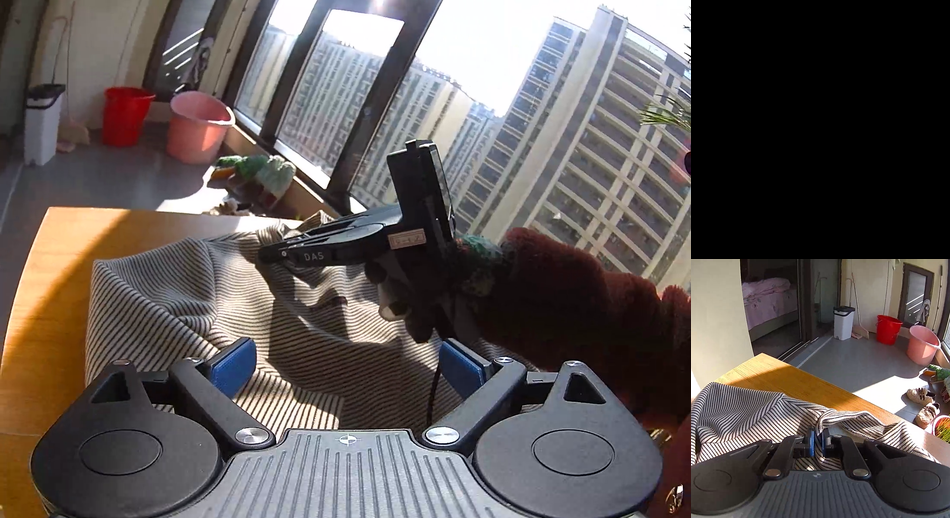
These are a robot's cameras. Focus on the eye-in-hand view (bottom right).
What is the Euclidean distance between the pink bucket @ (923, 345) and the striped garment @ (735, 415) in centimeters? Leave out the unit.

165.1

Give me the depth of the white bin @ (842, 322). [centimeters] Leave out the unit.

154.3

Is the point at (843, 332) set back farther from the camera than the striped garment @ (735, 415)? (Y/N)

Y

depth from camera for the pink bucket @ (923, 345)
[centimeters] Leave out the unit.

122.5

